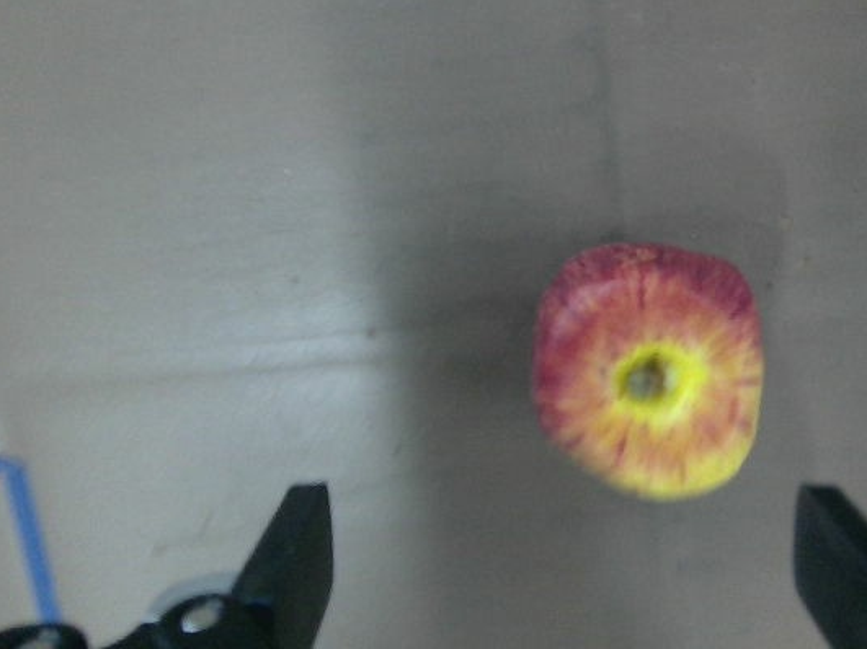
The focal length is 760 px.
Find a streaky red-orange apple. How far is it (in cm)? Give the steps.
Position in the image: (649, 351)
Endpoints: (635, 493), (660, 245)
Size in pixels = √((660 - 635)² + (493 - 245)²) = 249 px
Actual size ≈ 5.3 cm
Depth = focal length × actual size / size in pixels = 760 × 5.3 / 249 = 16.2 cm
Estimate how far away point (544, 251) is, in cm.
22.0
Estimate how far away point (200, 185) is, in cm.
22.7
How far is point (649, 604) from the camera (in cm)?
23.7
